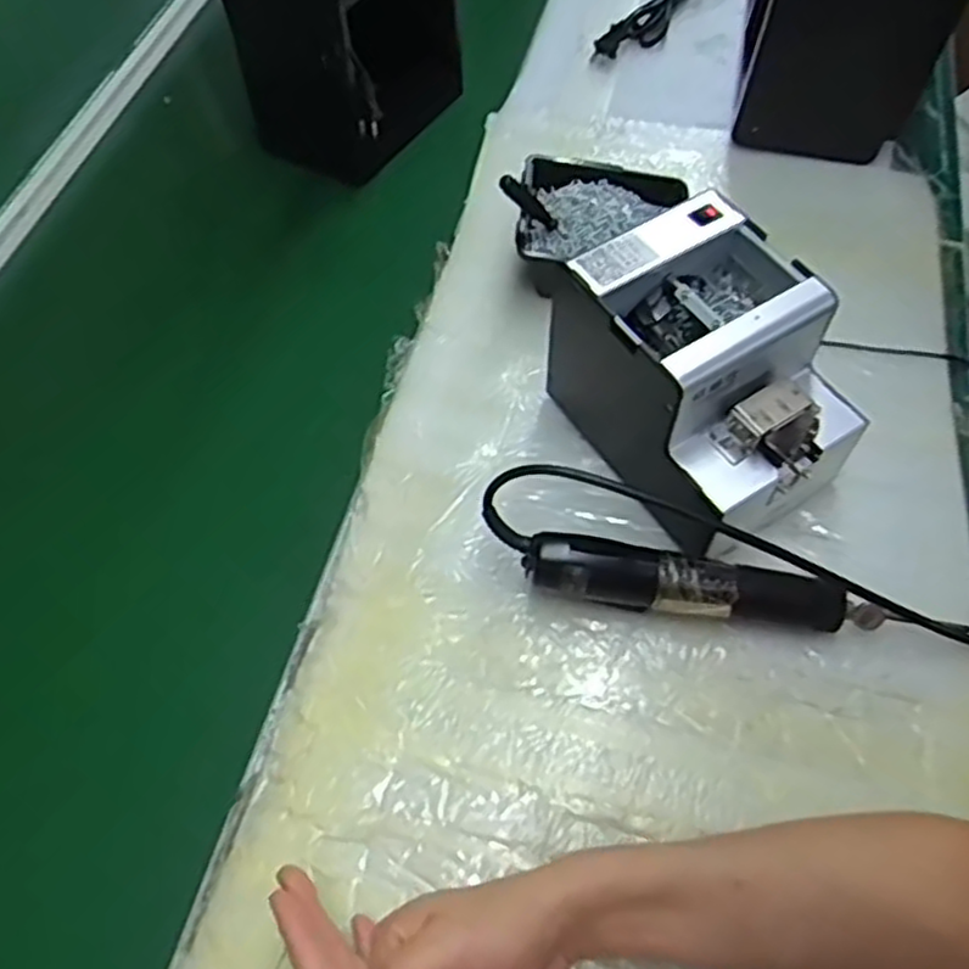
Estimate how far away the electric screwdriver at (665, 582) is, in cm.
53.9
